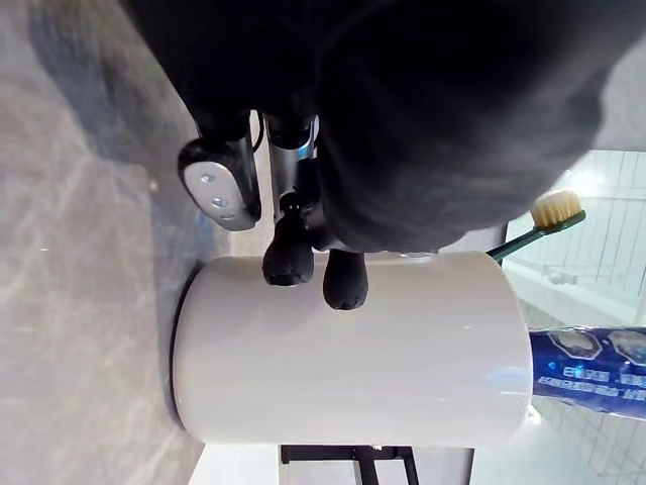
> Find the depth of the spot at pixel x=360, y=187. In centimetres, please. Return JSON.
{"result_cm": 6.5}
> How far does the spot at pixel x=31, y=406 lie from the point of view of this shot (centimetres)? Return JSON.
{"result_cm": 6.0}
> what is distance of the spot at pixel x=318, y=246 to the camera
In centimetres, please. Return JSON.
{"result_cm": 11.1}
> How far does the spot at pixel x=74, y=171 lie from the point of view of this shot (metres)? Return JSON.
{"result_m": 0.068}
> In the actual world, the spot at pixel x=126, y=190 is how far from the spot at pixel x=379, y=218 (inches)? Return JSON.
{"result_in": 2.8}
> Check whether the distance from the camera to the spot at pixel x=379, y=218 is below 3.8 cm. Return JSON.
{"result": false}
